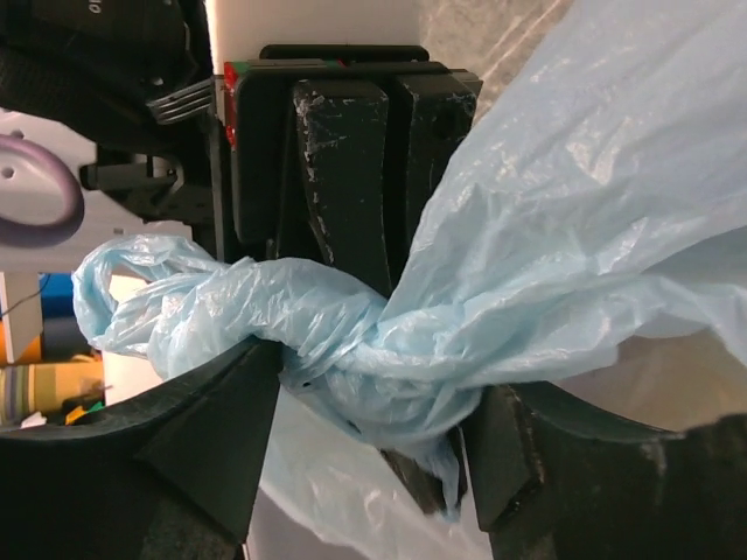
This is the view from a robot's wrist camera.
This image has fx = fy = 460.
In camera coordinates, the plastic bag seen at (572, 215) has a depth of 4 in.
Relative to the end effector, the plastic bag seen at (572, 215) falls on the right.
